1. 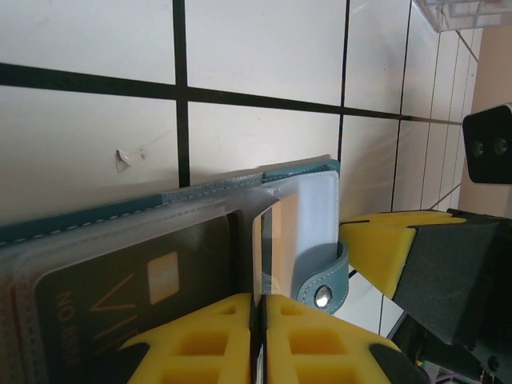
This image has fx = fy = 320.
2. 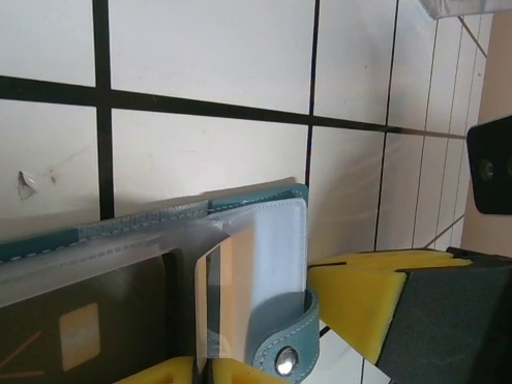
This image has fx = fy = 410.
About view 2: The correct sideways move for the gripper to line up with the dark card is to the left.
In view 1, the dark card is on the left.
